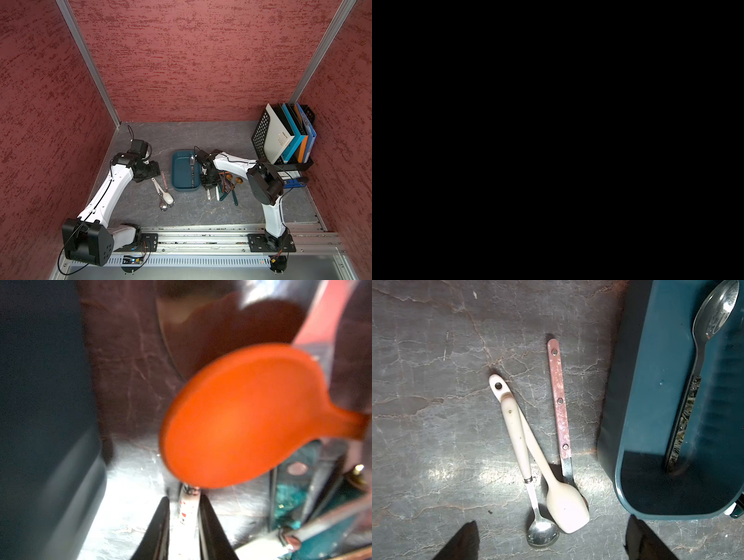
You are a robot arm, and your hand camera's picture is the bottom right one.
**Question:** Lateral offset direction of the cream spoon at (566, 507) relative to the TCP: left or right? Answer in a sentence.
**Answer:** With the gripper as reference, the cream spoon at (566, 507) sits to the right.

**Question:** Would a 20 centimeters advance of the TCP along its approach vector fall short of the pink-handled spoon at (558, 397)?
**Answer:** No.

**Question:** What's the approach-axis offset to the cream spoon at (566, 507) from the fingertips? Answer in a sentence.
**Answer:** For the fingertips to be even with the cream spoon at (566, 507), the arm must advance 96 millimeters.

